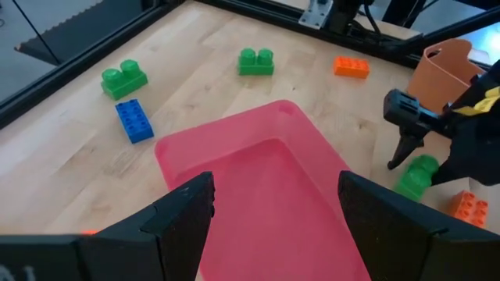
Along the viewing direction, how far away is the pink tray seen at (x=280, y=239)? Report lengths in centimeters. 28.8 centimeters.
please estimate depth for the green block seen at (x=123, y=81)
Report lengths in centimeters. 39.0 centimeters.
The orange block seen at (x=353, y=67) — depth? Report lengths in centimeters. 48.2 centimeters.
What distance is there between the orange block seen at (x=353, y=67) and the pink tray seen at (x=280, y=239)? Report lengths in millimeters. 359 millimeters.
